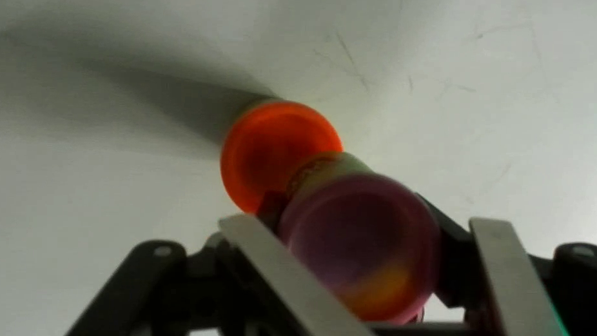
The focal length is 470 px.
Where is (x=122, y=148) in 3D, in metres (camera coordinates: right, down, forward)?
(-0.090, -0.010, 0.234)

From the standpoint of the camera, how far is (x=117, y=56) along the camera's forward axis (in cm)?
22.0

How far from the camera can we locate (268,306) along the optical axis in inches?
3.80

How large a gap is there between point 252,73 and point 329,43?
0.041 metres

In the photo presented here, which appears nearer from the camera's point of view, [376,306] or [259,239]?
[259,239]

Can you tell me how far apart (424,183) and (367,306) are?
143 mm

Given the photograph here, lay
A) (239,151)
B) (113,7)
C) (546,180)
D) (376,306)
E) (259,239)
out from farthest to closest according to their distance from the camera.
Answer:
(546,180) → (113,7) → (239,151) → (376,306) → (259,239)

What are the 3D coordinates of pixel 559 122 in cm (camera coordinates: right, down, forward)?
(13.9, -2.5, 26.7)

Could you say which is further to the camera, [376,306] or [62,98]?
[62,98]

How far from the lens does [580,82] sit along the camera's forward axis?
0.262m

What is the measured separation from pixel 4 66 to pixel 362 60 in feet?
0.570

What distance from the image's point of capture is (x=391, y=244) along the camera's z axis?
135 millimetres

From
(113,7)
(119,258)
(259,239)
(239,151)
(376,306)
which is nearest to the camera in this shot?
(259,239)

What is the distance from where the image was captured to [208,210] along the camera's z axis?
25.1 centimetres

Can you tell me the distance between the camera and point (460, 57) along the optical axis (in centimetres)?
24.7

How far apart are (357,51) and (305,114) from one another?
0.218ft

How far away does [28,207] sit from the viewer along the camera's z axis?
236 mm

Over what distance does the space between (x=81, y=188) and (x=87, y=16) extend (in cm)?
8.7

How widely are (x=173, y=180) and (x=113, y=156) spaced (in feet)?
0.108

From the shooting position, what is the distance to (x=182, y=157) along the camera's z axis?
240 millimetres

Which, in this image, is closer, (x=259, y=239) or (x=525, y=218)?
(x=259, y=239)

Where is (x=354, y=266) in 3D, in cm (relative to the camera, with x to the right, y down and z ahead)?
(1.5, 2.8, 13.6)

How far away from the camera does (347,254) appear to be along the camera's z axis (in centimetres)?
13.6
